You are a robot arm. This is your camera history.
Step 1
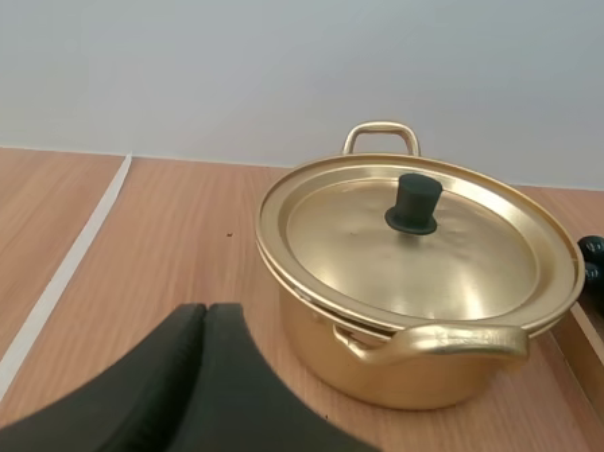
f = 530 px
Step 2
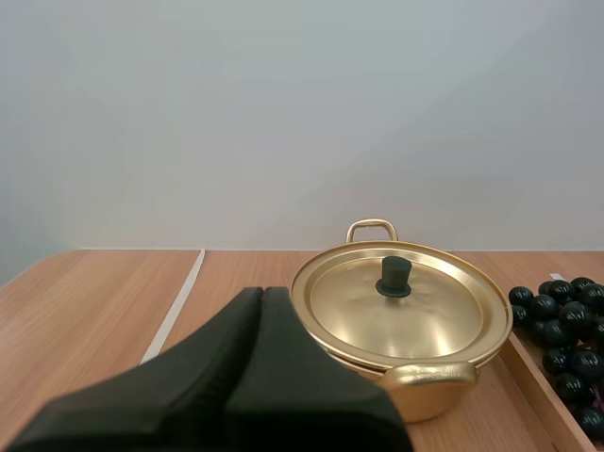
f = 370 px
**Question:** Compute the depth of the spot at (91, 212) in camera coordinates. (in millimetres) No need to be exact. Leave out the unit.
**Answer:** 505

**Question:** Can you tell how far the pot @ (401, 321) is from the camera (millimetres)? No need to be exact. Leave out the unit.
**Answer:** 264

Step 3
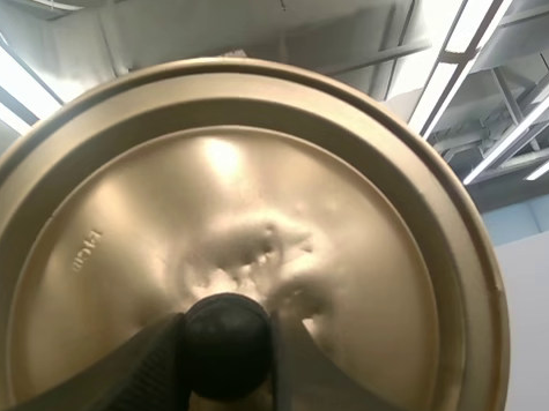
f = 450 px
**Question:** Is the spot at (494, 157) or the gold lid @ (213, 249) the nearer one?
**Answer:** gold lid @ (213, 249)

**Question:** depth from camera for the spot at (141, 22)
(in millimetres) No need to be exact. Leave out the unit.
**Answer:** 2085

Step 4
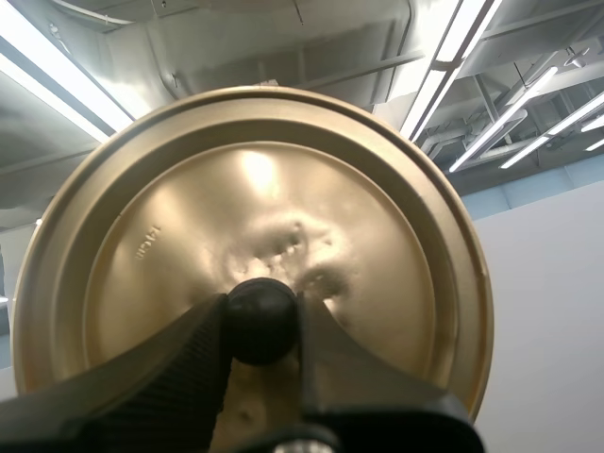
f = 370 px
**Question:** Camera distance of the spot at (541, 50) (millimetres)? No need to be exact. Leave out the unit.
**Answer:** 2738

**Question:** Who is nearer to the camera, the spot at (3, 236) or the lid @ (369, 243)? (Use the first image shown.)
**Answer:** lid @ (369, 243)

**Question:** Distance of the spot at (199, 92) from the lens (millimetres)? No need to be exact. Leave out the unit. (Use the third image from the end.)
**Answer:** 434

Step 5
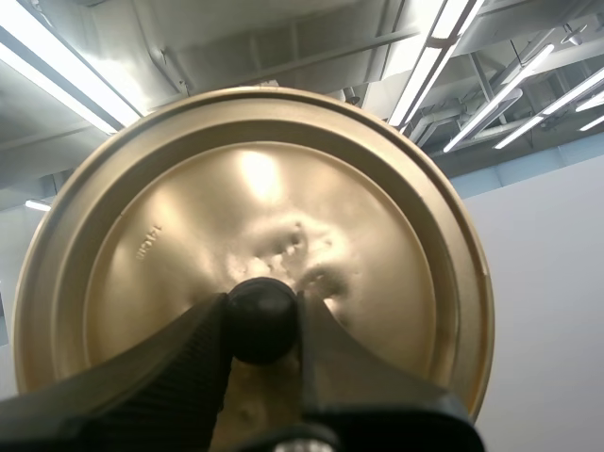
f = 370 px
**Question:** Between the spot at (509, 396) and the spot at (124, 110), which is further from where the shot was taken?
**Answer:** spot at (124, 110)

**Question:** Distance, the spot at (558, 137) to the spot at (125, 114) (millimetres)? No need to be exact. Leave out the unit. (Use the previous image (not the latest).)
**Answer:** 5200

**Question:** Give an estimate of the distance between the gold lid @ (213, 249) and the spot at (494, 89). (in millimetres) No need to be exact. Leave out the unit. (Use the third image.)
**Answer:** 4368

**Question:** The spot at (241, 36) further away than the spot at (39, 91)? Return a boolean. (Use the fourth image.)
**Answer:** true

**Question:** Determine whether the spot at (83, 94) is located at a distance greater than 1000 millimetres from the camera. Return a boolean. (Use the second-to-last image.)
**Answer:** true

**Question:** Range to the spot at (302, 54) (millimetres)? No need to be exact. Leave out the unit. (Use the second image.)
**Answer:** 413

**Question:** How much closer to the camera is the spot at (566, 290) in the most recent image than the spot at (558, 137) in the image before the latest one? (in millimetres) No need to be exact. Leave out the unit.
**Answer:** 4292

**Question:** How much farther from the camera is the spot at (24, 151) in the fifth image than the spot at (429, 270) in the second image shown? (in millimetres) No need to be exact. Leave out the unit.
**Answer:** 2337

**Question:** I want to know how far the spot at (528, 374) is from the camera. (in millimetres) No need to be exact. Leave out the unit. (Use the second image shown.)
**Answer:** 287

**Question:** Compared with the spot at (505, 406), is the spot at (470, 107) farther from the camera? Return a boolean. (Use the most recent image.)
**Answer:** true

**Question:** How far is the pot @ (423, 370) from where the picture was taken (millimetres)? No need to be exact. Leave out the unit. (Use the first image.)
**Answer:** 242

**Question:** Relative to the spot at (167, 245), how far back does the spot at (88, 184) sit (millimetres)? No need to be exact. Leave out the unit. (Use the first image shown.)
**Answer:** 62

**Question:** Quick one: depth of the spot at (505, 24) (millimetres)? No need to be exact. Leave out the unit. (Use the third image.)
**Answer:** 2484

